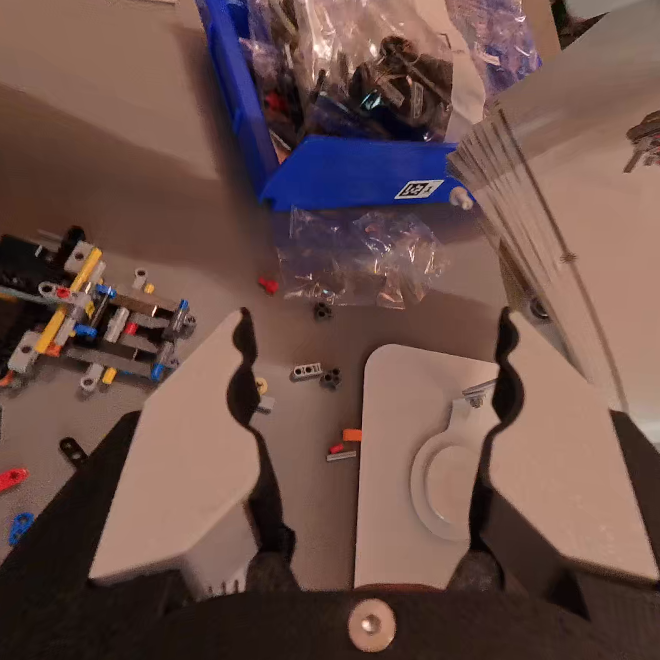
Camera-to-spot at pixel 539,18 range, in cm?
Answer: 62.6 centimeters
Which has the lower depth value, the spot at pixel 645,196 or the spot at pixel 265,57?
Answer: the spot at pixel 645,196
Checking: how far is the spot at pixel 174,307 from my camera right now, in cm?
Answer: 29.0 centimeters
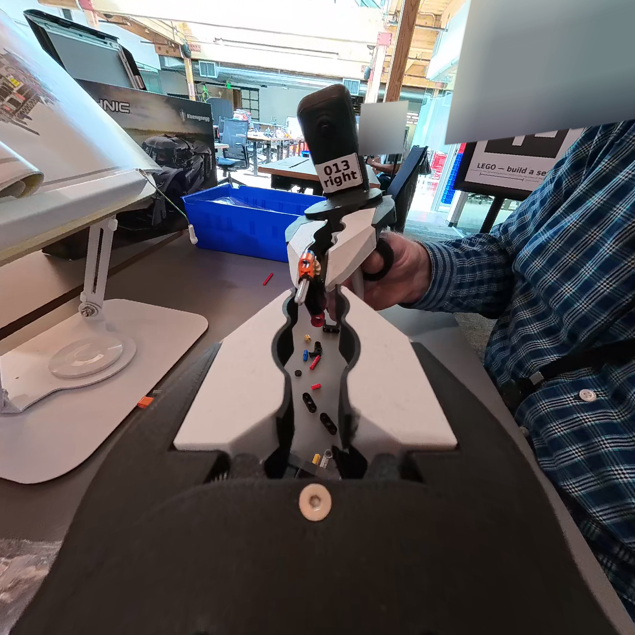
Camera-to-spot at pixel 74,390 range, in cm?
Answer: 25.5 centimeters
Which has the lower depth value, the spot at pixel 294,189 or the spot at pixel 472,567?
Answer: the spot at pixel 472,567
Checking: how far is the spot at pixel 446,9 from my camera right now, in cm?
Answer: 436.7 centimeters
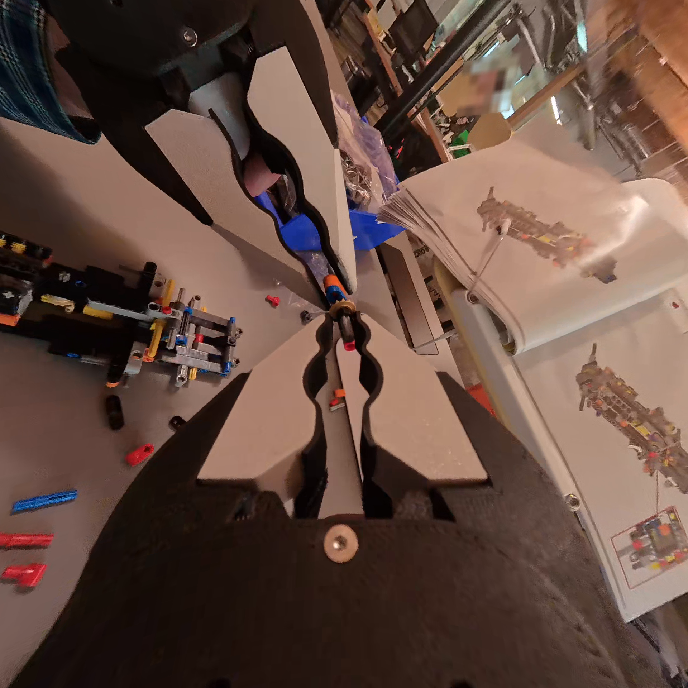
Camera-to-spot at pixel 178,303 range, in cm?
Answer: 22.1 centimeters
Checking: how far is the spot at pixel 462,30 from my camera right now, in cm?
Answer: 74.9 centimeters
